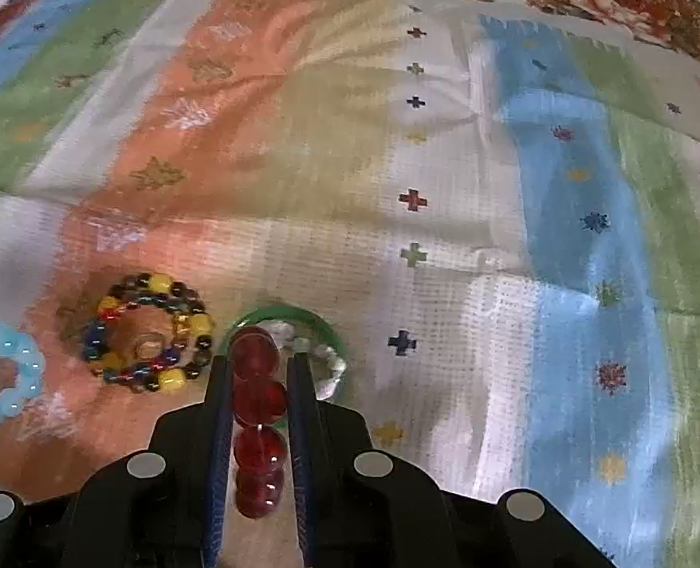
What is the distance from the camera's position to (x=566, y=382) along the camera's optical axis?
10.89 inches

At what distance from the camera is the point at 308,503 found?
0.08 meters

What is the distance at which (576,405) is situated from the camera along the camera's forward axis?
26.9 cm

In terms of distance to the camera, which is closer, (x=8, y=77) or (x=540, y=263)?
(x=540, y=263)

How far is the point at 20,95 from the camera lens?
0.38m

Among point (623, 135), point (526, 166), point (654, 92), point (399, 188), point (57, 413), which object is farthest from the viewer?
point (654, 92)

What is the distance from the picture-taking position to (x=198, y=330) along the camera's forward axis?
277 mm

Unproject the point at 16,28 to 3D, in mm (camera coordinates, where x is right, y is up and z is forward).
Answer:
(-419, 333, 461)

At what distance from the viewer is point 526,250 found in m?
0.33

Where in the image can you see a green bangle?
[313,324]

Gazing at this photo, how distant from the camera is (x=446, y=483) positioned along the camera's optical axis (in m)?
0.24

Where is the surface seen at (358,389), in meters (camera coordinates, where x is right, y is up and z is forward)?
(0.006, -0.058, 0.267)

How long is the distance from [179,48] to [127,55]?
55 mm

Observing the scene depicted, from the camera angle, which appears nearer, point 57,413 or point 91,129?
point 57,413

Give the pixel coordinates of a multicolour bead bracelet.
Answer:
(150, 333)

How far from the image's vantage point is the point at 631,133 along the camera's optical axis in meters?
0.42

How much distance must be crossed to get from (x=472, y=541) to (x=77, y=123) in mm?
426

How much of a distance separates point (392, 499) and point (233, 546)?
18.3 centimetres

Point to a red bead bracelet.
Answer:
(257, 421)

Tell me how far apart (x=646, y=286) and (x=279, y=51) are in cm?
38.3
